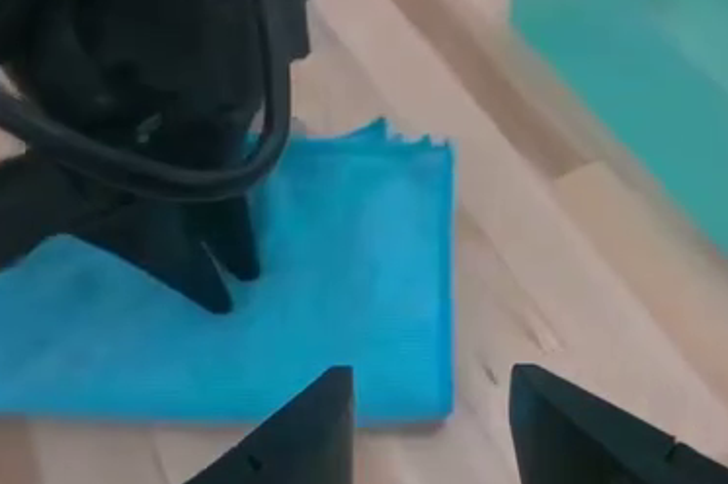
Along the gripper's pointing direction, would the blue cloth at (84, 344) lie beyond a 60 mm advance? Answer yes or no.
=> Yes.
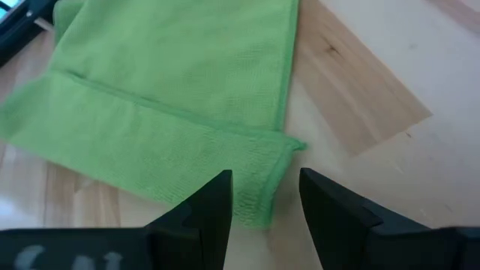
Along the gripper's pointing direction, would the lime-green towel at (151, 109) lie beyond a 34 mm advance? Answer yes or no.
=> Yes.
